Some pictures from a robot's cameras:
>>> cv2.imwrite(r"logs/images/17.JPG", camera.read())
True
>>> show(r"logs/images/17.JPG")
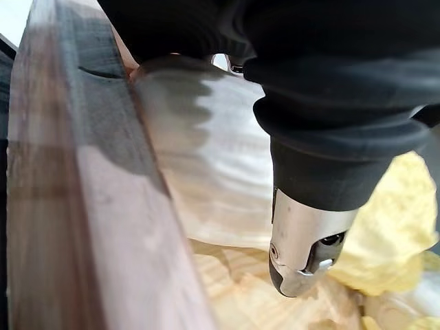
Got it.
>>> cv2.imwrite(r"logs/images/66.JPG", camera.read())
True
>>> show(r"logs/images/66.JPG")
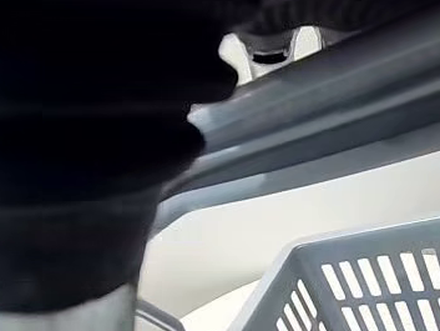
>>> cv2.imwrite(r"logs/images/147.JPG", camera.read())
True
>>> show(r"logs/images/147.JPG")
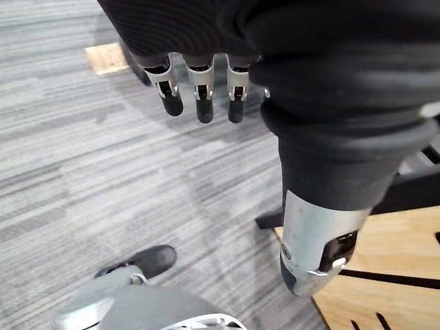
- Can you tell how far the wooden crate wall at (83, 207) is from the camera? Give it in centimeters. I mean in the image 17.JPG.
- about 5.7cm
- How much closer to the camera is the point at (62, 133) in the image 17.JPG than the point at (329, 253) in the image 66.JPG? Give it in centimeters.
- 18.6cm
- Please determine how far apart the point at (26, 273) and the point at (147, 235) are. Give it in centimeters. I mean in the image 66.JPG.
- about 2.0cm
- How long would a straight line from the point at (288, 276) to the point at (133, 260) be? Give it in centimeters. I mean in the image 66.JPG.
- about 20.1cm
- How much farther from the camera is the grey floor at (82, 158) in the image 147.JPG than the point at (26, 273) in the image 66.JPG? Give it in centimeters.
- 52.5cm
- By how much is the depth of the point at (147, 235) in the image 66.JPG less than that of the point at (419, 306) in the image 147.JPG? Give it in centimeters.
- 26.9cm
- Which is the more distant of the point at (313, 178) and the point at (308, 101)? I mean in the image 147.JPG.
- the point at (313, 178)
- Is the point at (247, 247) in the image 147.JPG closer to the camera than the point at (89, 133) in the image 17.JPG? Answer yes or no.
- no
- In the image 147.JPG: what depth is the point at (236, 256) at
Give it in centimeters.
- about 59.1cm
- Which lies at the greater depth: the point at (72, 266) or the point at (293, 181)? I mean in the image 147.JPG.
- the point at (72, 266)
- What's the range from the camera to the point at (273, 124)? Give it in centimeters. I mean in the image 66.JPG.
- about 8.6cm
